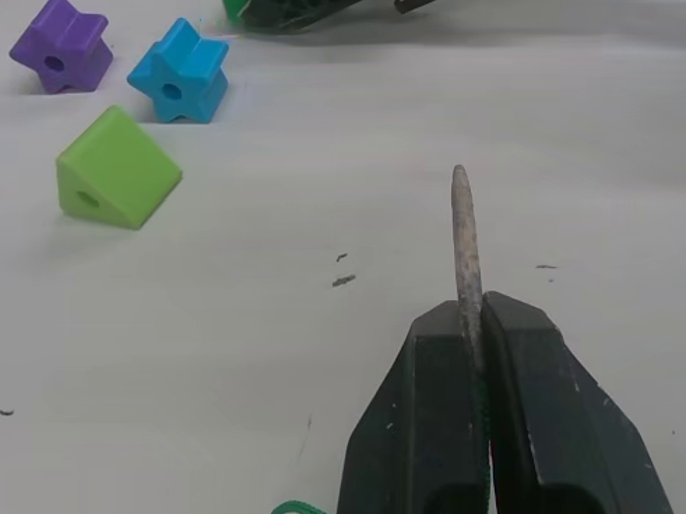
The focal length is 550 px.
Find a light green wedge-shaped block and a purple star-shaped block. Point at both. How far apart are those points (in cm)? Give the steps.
Light green wedge-shaped block: at (113, 172), depth: about 18.3 cm
Purple star-shaped block: at (62, 43), depth: about 23.2 cm
Offset in the image plane: about 8.0 cm
Depth offset = 23.2 - 18.3 = 4.9 cm
Straight-line distance = sqrt(offset in the image plane^2 + depth offset^2) = sqrt(8.0^2 + 4.9^2) = 9.4 cm
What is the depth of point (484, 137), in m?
0.212
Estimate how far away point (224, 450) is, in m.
0.138
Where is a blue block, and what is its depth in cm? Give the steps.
Location: (179, 71)
Edges: (157, 119), (202, 40)
Span in pixels = sqrt((202 - 157)^2 + (119 - 40)^2) = 91 px
Actual span: about 3.7 cm
Depth = focal length * actual span / span in pixels = 550 * 3.7 / 91 = 22.4 cm
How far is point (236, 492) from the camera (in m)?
0.131
